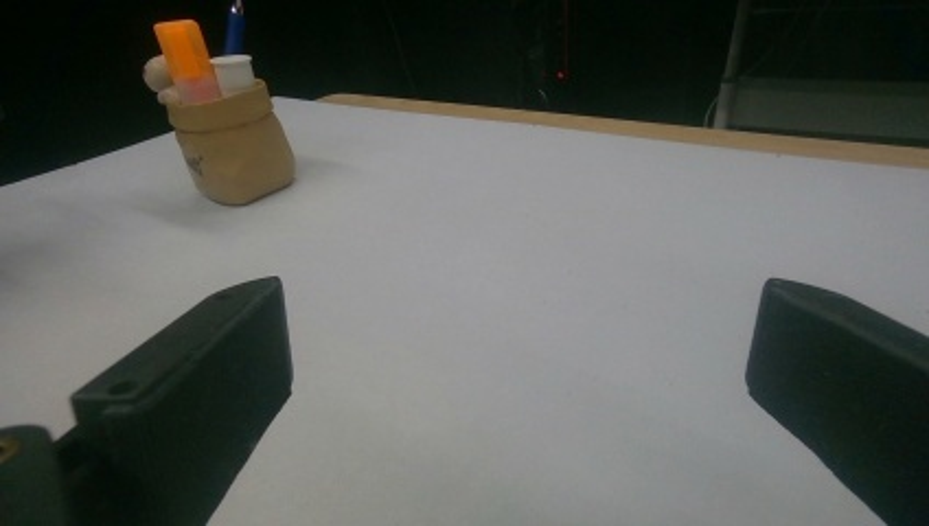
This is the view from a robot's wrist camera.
narrower than 55 millimetres, the tan holder located at [231, 136]?
No.

What's the distance from my viewpoint to the pen located at [237, 42] (millimetres)?
Approximately 367 millimetres.

Tell me the distance from the viewpoint to the tan holder located at [231, 136]. Answer in millimetres.
Approximately 335 millimetres.

